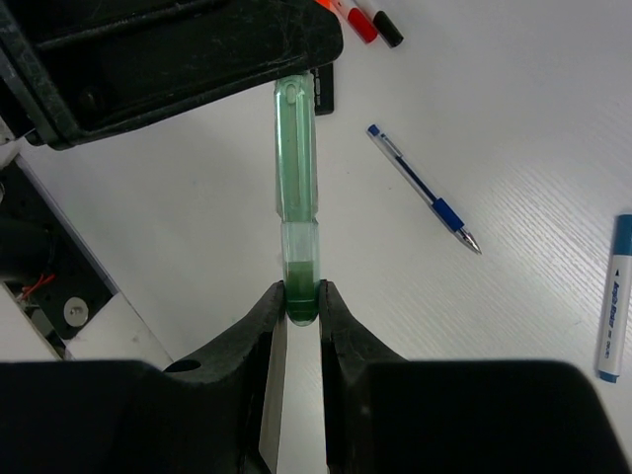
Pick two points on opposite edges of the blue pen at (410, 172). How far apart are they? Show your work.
Actual size ≈ 13.8 cm
Edge pixels: (370, 125), (480, 254)
Size in the image = sqrt((480 - 370)^2 + (254 - 125)^2) = 170 px
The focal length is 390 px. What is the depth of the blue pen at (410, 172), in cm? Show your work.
Distance from the camera = focal length * actual size / size in the image = 390 * 13.8 / 170 = 31.7 cm
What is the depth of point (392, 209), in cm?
32.8
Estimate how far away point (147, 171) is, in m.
0.389
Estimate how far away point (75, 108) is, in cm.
10.1
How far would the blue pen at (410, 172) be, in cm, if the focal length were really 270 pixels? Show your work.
Distance from the camera = focal length * actual size / size in the image = 270 * 13.8 / 170 = 21.9 cm
